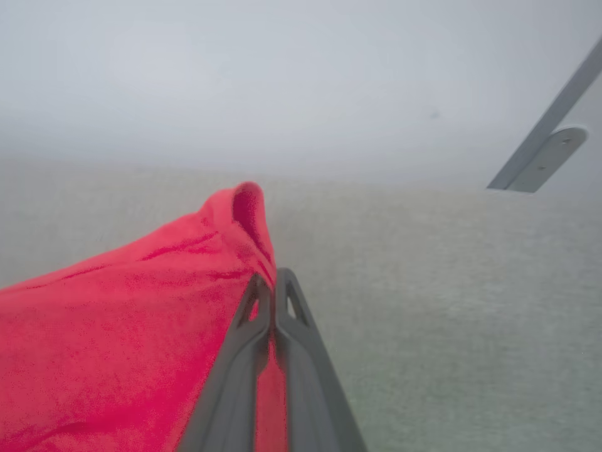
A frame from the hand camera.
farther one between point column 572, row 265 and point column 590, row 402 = point column 572, row 265
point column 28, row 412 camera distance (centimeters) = 15.7
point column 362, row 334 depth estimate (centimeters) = 21.6
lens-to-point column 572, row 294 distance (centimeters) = 23.7
